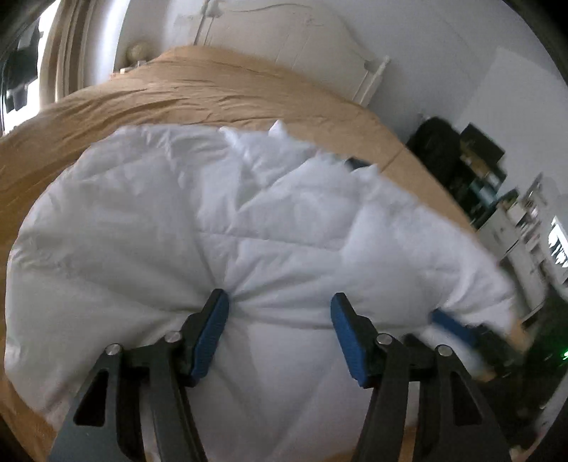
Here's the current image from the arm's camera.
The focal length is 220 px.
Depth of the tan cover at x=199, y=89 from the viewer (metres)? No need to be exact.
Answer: 0.54 metres.
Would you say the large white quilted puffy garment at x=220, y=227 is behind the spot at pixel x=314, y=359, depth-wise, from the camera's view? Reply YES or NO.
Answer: YES.
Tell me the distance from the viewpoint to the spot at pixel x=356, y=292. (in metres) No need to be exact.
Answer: 0.13 metres.
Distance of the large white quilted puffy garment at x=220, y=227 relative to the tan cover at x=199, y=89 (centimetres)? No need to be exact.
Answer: 65 centimetres.
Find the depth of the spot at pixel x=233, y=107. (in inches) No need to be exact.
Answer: 19 inches.
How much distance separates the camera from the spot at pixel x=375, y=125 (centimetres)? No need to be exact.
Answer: 107 centimetres.
